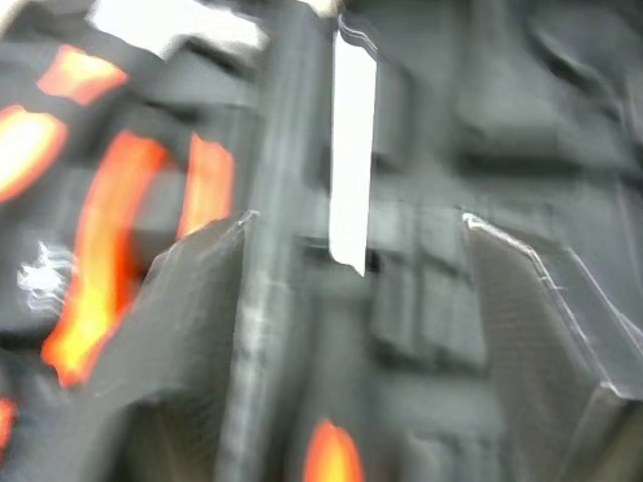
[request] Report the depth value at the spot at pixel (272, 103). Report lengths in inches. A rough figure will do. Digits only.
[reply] 7
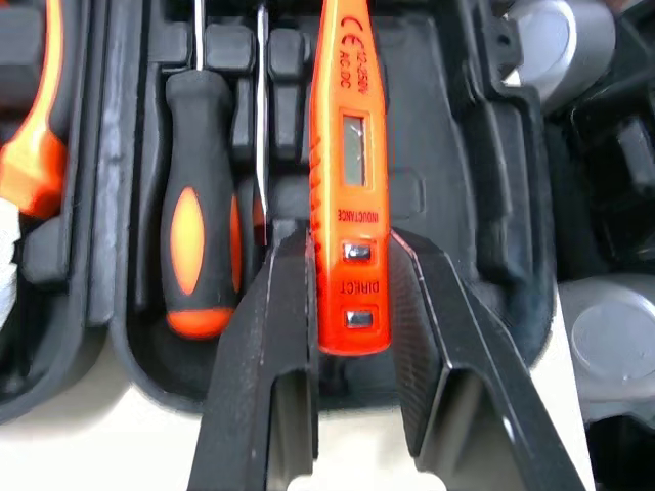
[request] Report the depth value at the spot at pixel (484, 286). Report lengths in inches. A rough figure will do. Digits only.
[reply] 6
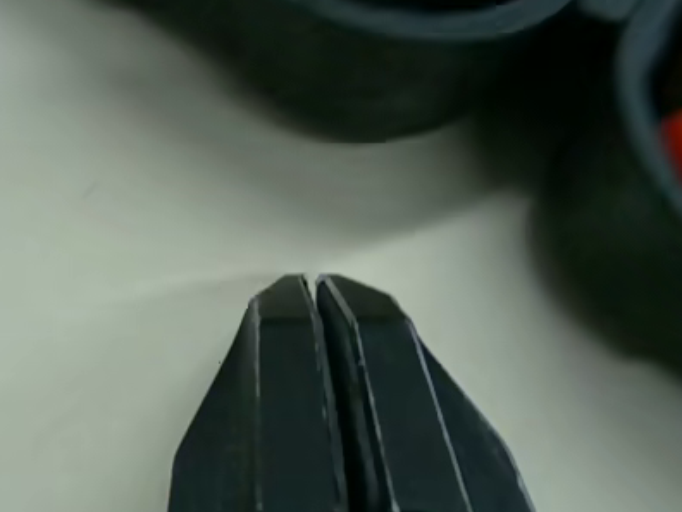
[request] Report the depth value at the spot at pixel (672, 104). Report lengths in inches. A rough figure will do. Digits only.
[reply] 4
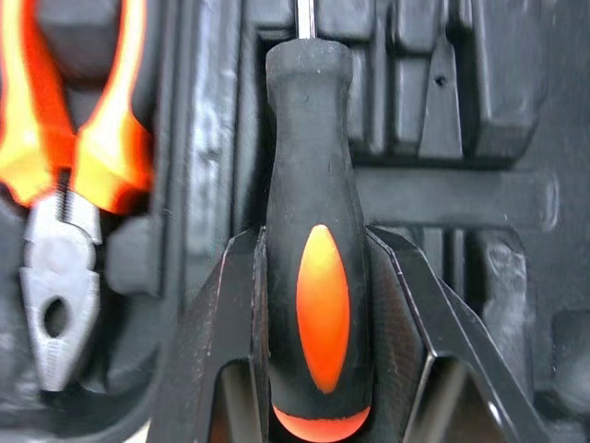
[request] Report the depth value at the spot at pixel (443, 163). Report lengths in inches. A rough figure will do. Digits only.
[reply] 5
